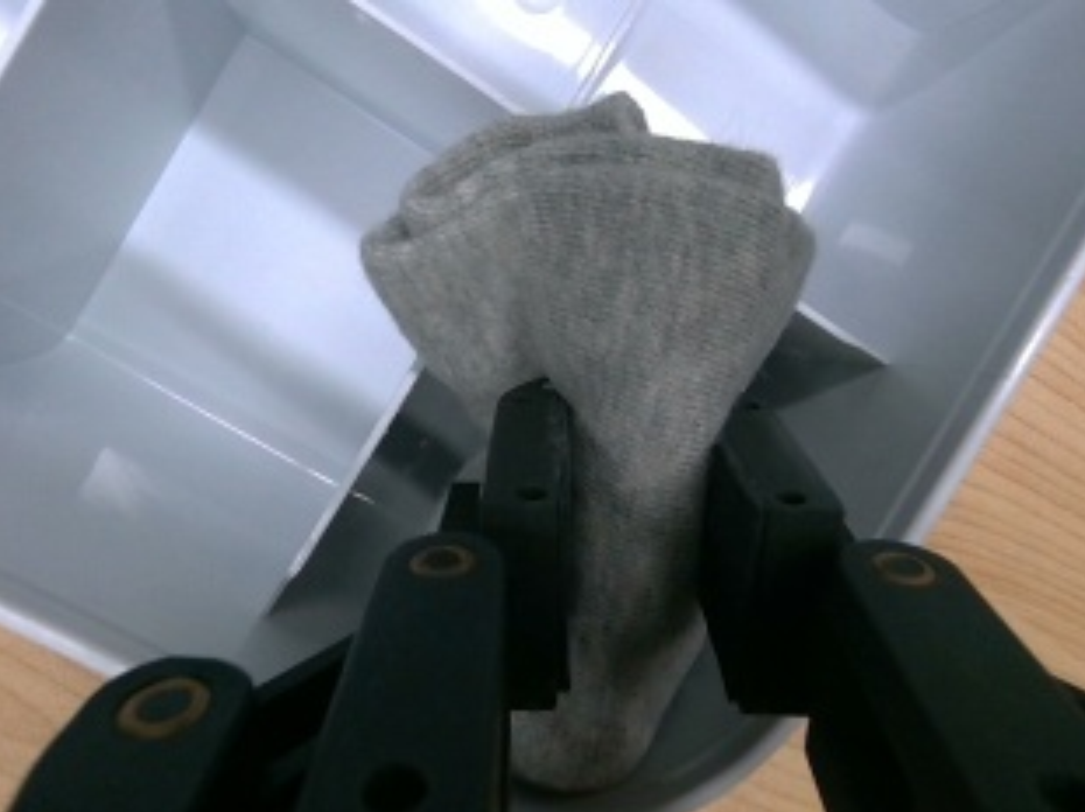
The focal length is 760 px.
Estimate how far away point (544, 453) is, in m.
0.084
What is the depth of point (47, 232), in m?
0.120
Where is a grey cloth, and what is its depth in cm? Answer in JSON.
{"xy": [589, 253], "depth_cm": 8.6}
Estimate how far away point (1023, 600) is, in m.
0.189
